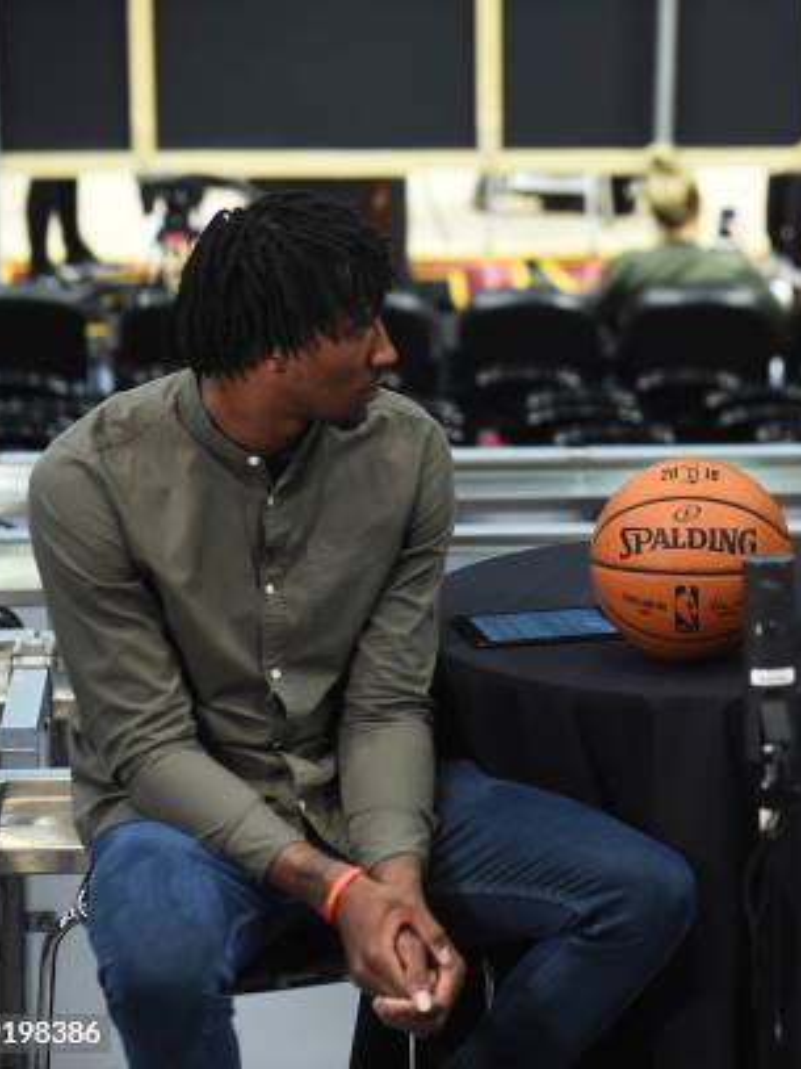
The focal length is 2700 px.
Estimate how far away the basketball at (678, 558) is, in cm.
343.9
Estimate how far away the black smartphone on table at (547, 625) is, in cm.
360.0
